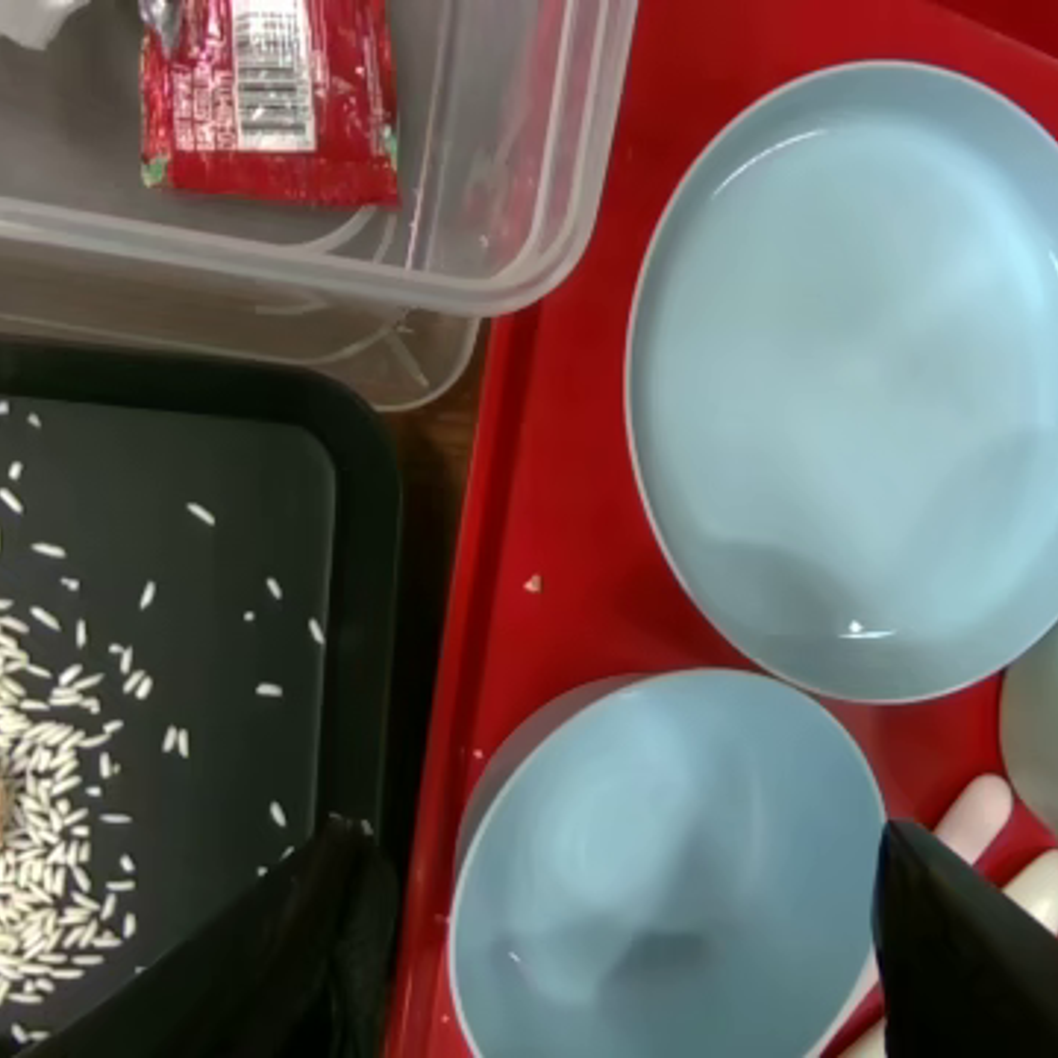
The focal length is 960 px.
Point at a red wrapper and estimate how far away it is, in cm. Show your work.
Position in the image: (268, 98)
Edge pixels: (145, 104), (392, 104)
Span in pixels = 392 − 145 = 247 px
Actual span ≈ 5.3 cm
Distance = focal length × actual span / span in pixels = 960 × 5.3 / 247 = 20.6 cm
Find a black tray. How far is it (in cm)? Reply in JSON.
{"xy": [177, 430], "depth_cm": 22.3}
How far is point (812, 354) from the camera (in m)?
0.29
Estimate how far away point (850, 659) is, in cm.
29.5
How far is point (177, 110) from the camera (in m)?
0.21
